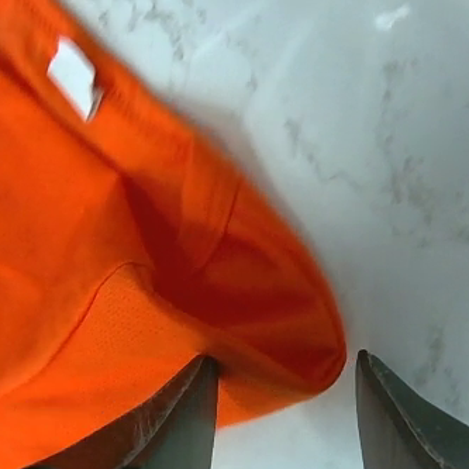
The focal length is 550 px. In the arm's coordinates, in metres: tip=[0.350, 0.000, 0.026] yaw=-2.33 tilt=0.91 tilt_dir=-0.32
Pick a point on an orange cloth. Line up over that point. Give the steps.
Orange cloth: at (47, 261)
Spot straight below the gripper: (302, 361)
Gap right in the image: about -0.099 m
Gap up in the image: about 0.029 m
Image right, in the arm's axes = (cos(yaw), sin(yaw)) = (cos(-2.33), sin(-2.33)) = (-0.688, -0.725)
Image up, in the arm's axes = (-sin(yaw), cos(yaw)) = (0.725, -0.688)
Move = gap right * image right + gap up * image up = -0.099 * (-0.688, -0.725) + 0.029 * (0.725, -0.688) = (0.089, 0.052) m
New position = tip + move = (0.350, 0.000) + (0.089, 0.052) = (0.439, 0.052) m
Length of the move = sqrt(0.089^2 + 0.052^2) = 0.103 m
Already lined up (within 0.02 m)? 0.103 >= 0.02, so no
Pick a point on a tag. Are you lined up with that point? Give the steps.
Tag: at (72, 72)
Spot straight below the gripper: (302, 361)
Gap right in the image: about -0.082 m
Gap up in the image: about 0.092 m
Image right, in the arm's axes = (cos(yaw), sin(yaw)) = (cos(-2.33), sin(-2.33)) = (-0.688, -0.725)
Image up, in the arm's axes = (-sin(yaw), cos(yaw)) = (0.725, -0.688)
Move = gap right * image right + gap up * image up = -0.082 * (-0.688, -0.725) + 0.092 * (0.725, -0.688) = (0.123, -0.004) m
New position = tip + move = (0.350, 0.000) + (0.123, -0.004) = (0.473, -0.004) m
Length of the move = sqrt(0.123^2 + (-0.004)^2) = 0.123 m
Lined up (within 0.02 m)? 0.123 >= 0.02, so no
